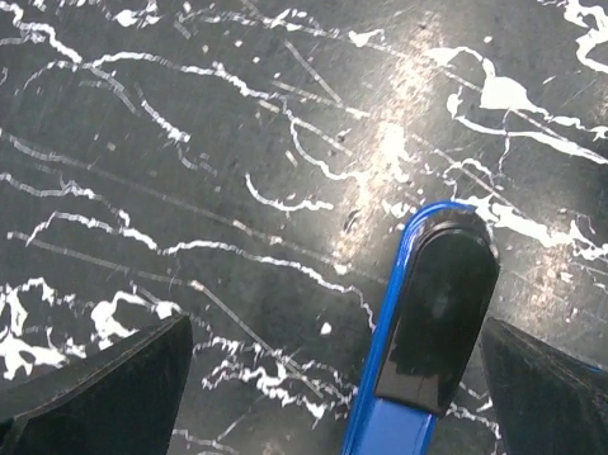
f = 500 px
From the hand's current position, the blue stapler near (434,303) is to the right.
